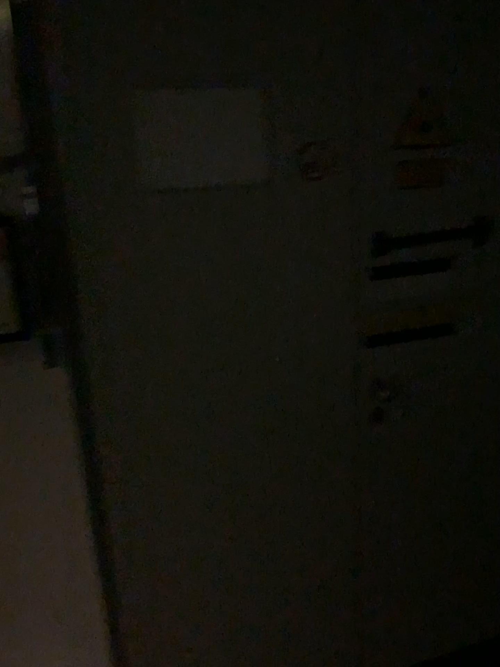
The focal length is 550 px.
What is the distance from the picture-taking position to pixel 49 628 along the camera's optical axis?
143 cm

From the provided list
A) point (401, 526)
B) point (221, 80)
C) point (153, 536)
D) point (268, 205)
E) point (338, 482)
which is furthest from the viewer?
point (401, 526)

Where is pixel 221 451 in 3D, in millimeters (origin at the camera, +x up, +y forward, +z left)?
(-323, 1438, 71)

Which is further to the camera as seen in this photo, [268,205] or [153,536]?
[153,536]

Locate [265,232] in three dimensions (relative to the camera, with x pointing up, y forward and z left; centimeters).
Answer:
(23, 133, -4)

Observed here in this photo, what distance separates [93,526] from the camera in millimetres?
1392

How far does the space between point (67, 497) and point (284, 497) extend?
0.57 meters

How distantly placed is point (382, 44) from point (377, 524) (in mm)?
1298

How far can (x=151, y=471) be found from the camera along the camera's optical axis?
139 cm

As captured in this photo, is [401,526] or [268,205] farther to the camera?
[401,526]

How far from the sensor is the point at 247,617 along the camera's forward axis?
1.59 metres

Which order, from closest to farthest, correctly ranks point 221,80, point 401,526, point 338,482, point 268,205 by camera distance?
1. point 221,80
2. point 268,205
3. point 338,482
4. point 401,526

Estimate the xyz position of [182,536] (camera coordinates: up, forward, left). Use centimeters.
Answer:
(-56, 146, 18)

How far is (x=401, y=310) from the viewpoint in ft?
4.90

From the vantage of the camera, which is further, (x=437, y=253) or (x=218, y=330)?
(x=437, y=253)

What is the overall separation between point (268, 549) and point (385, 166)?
1077 millimetres

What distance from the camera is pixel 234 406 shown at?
142 cm

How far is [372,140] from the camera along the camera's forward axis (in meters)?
1.35

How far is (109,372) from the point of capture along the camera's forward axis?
130cm

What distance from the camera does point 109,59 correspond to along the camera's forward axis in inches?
45.0

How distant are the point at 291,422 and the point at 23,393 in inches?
26.5

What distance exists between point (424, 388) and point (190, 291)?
740mm

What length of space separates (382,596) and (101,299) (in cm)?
126
